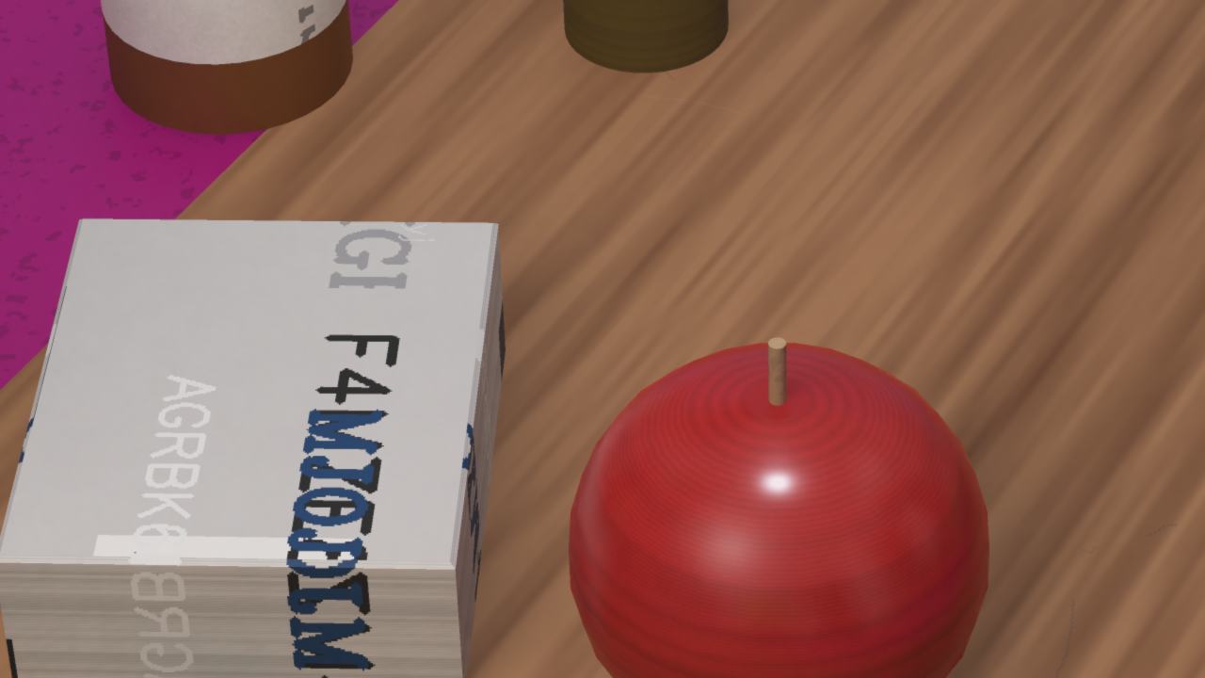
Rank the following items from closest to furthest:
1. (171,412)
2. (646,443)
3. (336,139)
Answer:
(646,443) < (171,412) < (336,139)

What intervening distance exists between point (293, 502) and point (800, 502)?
83mm

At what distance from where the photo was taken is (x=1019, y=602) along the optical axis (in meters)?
0.66

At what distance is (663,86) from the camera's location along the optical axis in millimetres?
765

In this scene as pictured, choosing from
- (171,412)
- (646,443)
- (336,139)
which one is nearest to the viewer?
(646,443)

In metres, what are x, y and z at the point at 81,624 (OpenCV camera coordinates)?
(-0.076, 0.042, 0.638)

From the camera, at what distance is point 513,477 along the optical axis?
683 millimetres

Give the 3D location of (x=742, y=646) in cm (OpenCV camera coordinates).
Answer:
(1.9, 4.2, 59.9)

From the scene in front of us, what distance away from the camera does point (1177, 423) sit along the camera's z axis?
0.69 meters

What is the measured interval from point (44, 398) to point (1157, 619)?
17.1 centimetres

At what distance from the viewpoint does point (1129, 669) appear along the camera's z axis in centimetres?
64.5

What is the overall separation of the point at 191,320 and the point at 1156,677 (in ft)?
0.52

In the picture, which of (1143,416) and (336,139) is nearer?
(1143,416)

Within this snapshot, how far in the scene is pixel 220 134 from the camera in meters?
0.76

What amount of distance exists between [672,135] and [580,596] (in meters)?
0.15

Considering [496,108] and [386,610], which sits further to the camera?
[496,108]

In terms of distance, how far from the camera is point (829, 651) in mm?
599

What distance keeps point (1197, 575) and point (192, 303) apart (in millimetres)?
160

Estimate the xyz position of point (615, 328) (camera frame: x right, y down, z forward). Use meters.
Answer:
(0.002, -0.002, 0.712)

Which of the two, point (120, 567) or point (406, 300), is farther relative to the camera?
point (406, 300)

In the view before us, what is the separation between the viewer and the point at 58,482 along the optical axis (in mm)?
644

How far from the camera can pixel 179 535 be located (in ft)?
2.08

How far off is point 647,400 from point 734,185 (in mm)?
129
